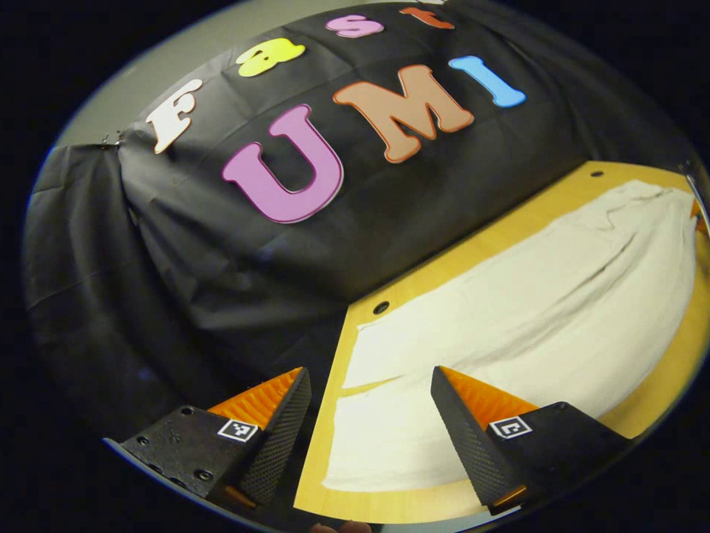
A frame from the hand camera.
the spot at pixel x=174, y=196 further from lens than the spot at pixel x=534, y=290
Return a boolean. Answer: true
Need depth of the spot at pixel x=339, y=163 from the camera. A rough figure will do. Answer: Estimated at 59 centimetres.
From the camera, how far is the spot at pixel x=418, y=446? A rough figure will do. Answer: About 19 centimetres from the camera.
Estimate the camera's range to the spot at pixel x=226, y=218. A rough figure will do. Answer: That's 62 centimetres.
Pick the nearer of the spot at pixel x=429, y=227 and the spot at pixel x=229, y=420. Answer: The spot at pixel x=229, y=420, I think.
